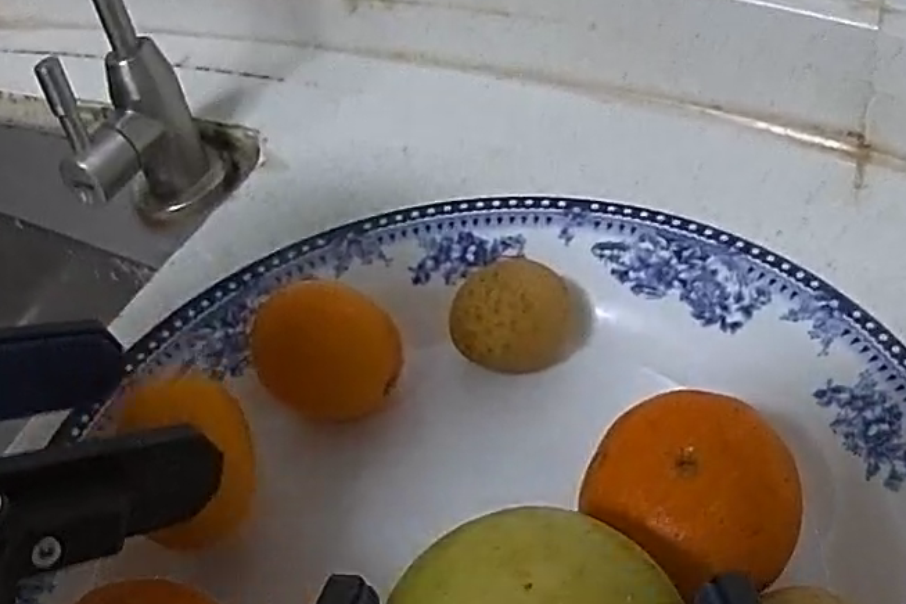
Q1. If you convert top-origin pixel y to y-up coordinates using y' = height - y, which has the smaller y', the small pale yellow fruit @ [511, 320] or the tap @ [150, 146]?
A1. the small pale yellow fruit

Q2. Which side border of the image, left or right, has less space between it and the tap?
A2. left

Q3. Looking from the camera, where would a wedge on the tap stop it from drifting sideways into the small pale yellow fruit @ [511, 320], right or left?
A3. right

